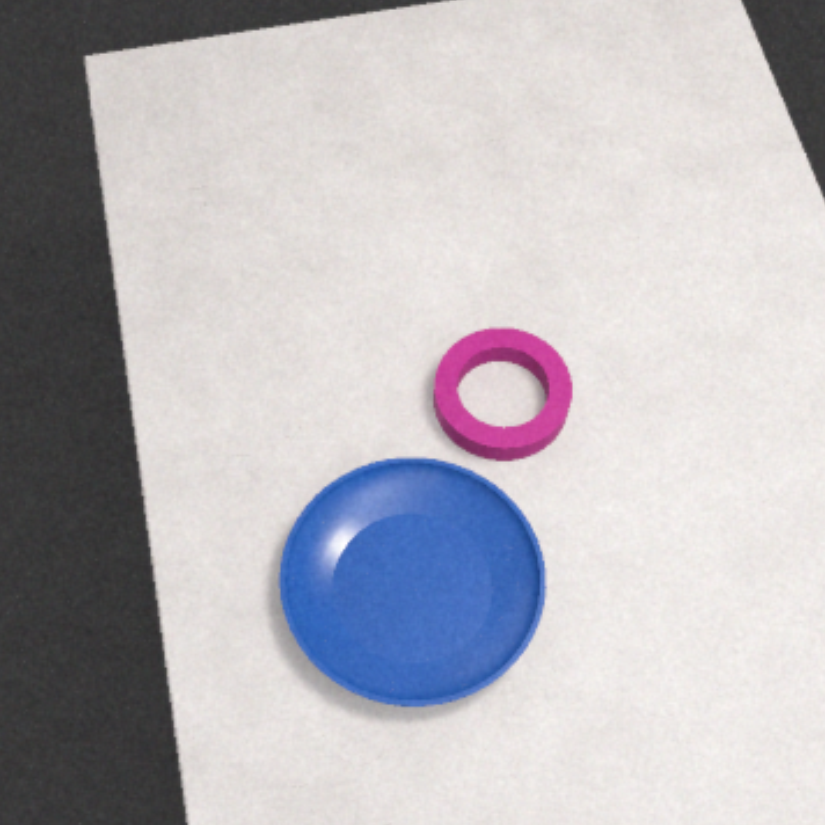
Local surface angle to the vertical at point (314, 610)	67 degrees
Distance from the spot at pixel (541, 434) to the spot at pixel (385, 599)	0.186 m
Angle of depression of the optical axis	62 degrees
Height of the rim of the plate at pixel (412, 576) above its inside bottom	0.022 m
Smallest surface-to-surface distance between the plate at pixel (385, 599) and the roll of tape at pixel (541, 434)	0.025 m
